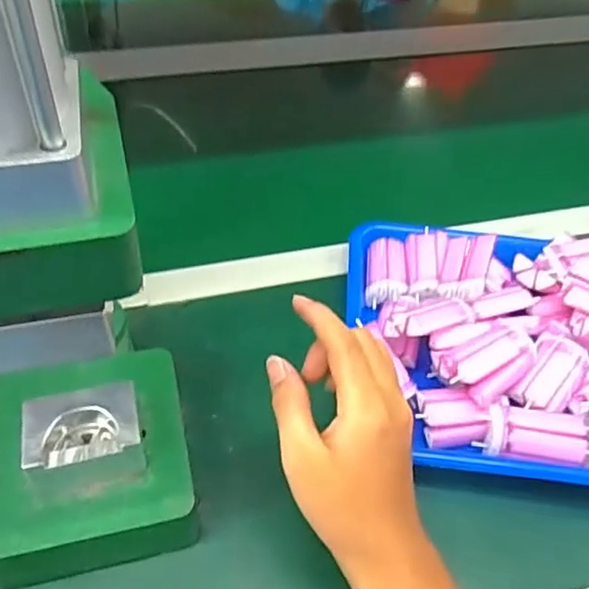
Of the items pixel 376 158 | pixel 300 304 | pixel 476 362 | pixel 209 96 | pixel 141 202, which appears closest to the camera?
pixel 300 304

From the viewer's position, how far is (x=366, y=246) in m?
0.546

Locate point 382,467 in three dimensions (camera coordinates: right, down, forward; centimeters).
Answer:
(4.6, 9.1, 31.1)

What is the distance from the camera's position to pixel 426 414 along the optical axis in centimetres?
43.2

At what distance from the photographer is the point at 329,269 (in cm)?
56.9

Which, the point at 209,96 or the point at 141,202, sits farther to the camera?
the point at 209,96

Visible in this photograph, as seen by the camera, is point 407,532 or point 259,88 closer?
point 407,532

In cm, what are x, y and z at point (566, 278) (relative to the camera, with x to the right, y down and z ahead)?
(22.7, -1.3, 49.4)

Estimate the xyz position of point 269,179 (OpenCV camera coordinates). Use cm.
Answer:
(-3.0, -14.1, 70.5)

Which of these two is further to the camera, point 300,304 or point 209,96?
point 209,96

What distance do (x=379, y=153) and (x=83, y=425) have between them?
1.916 ft

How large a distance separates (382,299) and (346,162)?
12.07 inches

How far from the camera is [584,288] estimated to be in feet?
1.581

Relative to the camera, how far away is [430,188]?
0.964 meters

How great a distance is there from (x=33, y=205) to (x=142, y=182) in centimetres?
40.7

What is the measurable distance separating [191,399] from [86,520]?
12.8 centimetres

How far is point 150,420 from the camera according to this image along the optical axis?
386mm

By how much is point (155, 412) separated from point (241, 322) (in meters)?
0.145

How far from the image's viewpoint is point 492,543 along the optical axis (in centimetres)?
49.9

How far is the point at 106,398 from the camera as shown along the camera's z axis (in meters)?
0.359

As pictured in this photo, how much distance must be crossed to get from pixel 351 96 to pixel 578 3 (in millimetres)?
824

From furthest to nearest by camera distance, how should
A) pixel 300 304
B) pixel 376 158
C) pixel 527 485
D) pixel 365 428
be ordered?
pixel 376 158
pixel 527 485
pixel 300 304
pixel 365 428

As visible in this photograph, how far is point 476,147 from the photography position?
93.6cm
